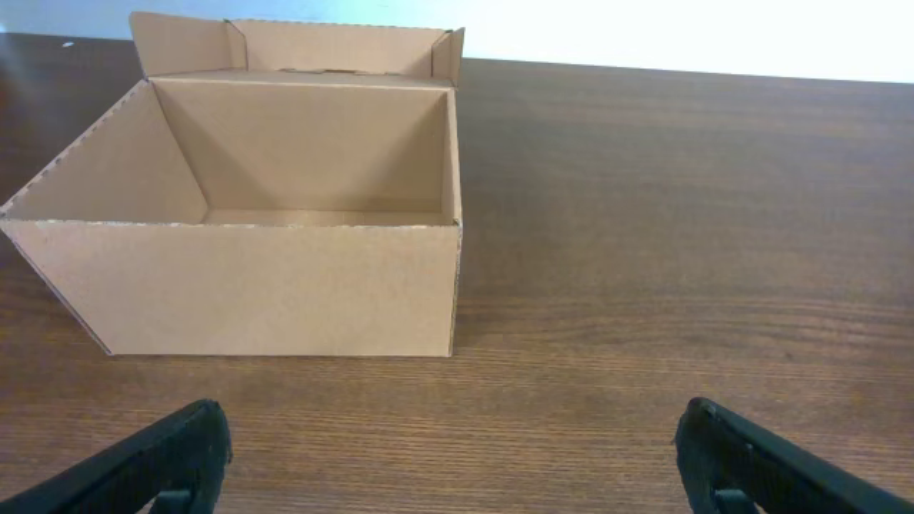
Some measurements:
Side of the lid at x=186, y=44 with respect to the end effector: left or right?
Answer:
left
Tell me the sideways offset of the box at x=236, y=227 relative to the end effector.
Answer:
0.093 metres left
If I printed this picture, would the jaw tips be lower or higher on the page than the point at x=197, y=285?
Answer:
lower
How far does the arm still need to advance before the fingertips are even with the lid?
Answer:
0.302 metres
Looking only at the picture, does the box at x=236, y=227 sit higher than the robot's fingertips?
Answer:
yes
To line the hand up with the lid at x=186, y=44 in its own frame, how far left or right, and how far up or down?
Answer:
0.202 metres left and 0.064 metres up
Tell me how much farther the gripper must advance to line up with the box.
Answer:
0.108 metres
